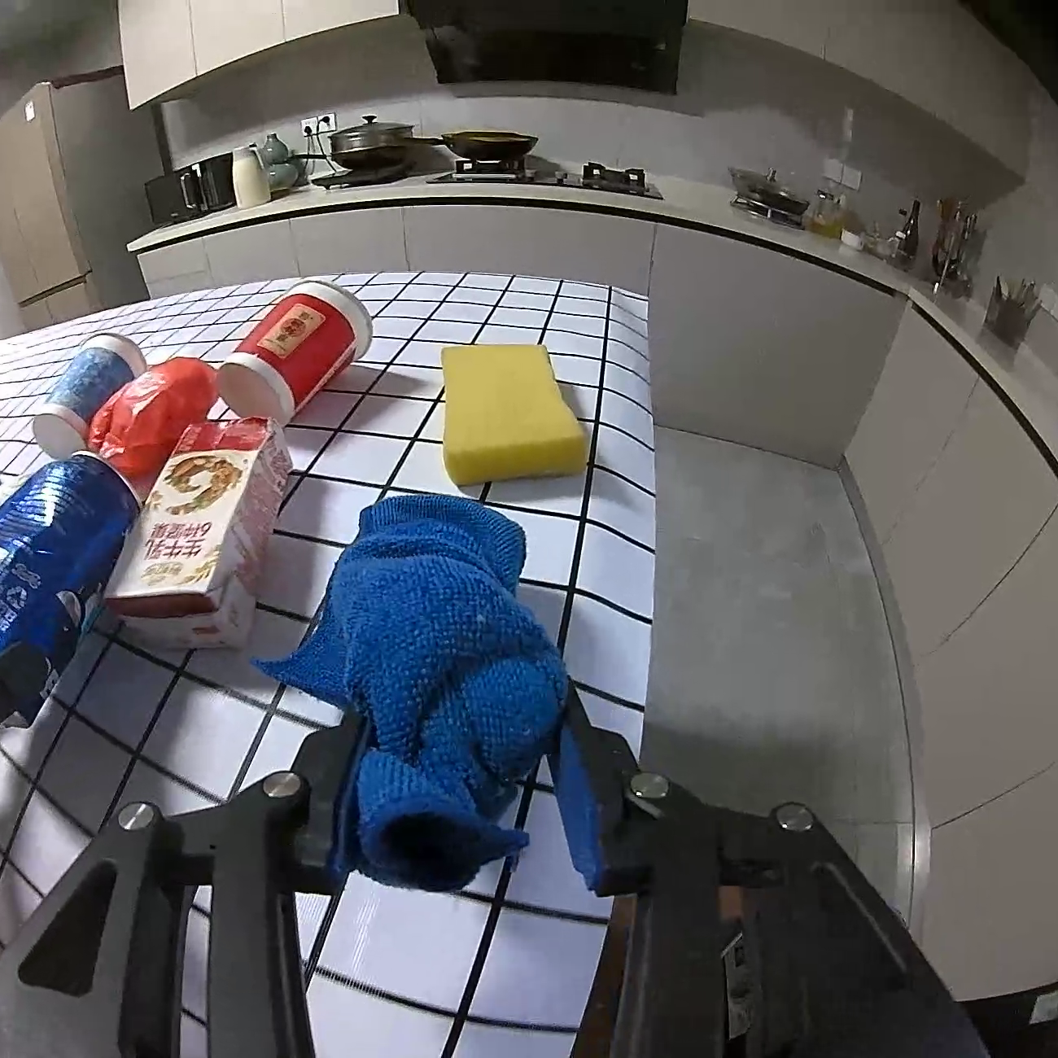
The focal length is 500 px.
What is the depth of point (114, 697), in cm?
16.1
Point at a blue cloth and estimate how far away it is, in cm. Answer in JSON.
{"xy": [421, 640], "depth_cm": 10.0}
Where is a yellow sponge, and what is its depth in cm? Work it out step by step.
Position in the image: (512, 424)
Edge pixels: (445, 416), (568, 408)
Size in pixels = sqrt((568 - 445)**2 + (416 - 408)**2) = 123 px
Real size ~ 5.8 cm
Depth = focal length * real size / size in pixels = 500 * 5.8 / 123 = 23.6 cm
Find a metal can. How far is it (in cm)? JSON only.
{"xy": [32, 574], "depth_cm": 12.6}
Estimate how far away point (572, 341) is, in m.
0.320
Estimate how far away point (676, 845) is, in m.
0.061
